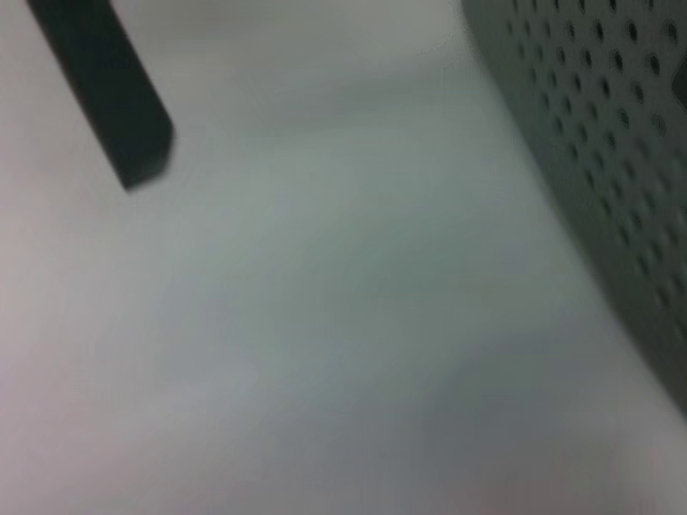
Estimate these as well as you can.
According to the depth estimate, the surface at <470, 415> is 8.4 inches from the camera.
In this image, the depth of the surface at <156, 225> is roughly 10.0 inches.
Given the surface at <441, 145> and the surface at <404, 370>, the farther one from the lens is the surface at <441, 145>.
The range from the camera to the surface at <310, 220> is 9.8 inches.
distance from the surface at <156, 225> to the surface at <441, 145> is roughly 4.6 inches
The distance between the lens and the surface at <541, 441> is 8.3 inches.
